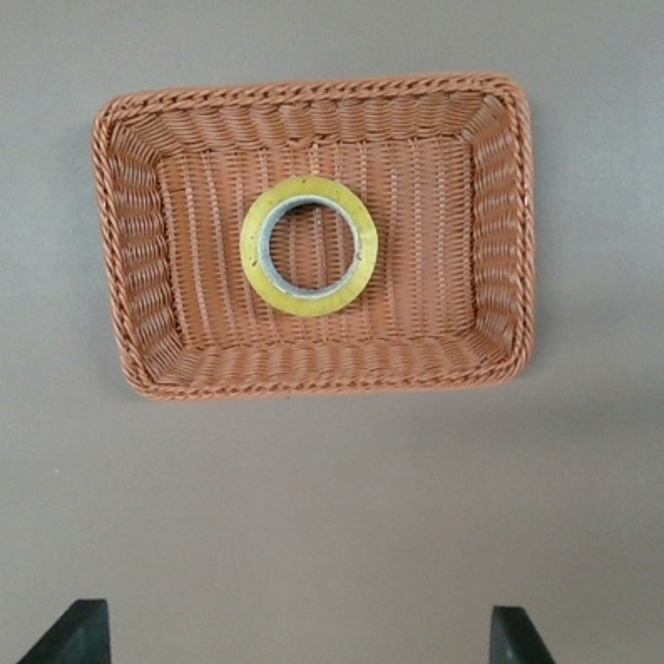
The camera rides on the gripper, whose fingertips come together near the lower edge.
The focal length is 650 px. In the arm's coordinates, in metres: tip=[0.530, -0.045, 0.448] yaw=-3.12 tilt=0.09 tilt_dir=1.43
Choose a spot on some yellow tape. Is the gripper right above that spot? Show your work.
Yellow tape: pixel (300, 189)
Where the gripper would land: (335, 390)
Gap right in the picture: about -0.024 m
Gap up in the picture: about 0.164 m
Picture right, in the arm's axes = (cos(yaw), sin(yaw)) = (cos(-3.12), sin(-3.12)) = (-1.000, -0.022)
Picture up, in the arm's axes = (-sin(yaw), cos(yaw)) = (0.022, -1.000)
Move = gap right * picture right + gap up * picture up = -0.024 * (-1.000, -0.022) + 0.164 * (0.022, -1.000) = (0.028, -0.163) m
Goal = tip + move = (0.530, -0.045) + (0.028, -0.163) = (0.558, -0.208) m
Length of the move = sqrt(0.028^2 + (-0.163)^2) = 0.165 m
Lined up (within 0.02 m)? 0.165 >= 0.02, so no
